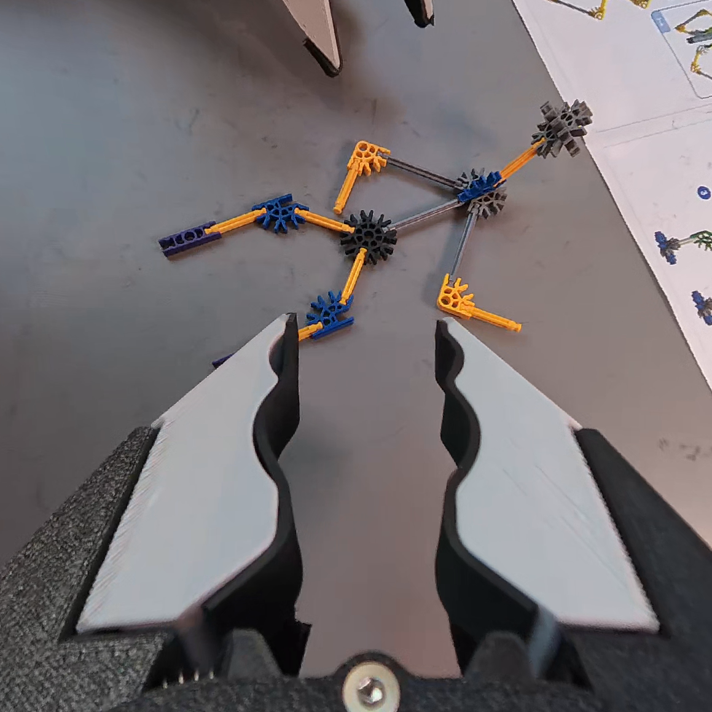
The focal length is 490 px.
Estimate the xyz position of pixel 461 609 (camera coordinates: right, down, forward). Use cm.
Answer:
(1.6, 3.8, 7.2)

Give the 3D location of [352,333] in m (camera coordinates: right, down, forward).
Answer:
(-0.001, -0.008, 0.194)

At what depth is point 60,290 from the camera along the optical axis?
188 millimetres

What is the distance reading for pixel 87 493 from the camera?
81 millimetres

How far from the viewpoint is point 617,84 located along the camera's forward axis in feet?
0.793

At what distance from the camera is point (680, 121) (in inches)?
9.43

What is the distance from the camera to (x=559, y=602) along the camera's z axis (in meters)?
0.062

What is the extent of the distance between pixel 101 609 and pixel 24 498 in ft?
0.424

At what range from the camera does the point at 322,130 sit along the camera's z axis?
219 millimetres

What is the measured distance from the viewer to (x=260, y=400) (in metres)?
0.101

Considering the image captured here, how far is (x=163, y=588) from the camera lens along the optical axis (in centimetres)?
6.6

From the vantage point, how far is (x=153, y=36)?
224 mm

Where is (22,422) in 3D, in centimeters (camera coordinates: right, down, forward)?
(-11.4, 2.4, 17.3)

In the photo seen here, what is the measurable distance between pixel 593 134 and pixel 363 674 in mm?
251
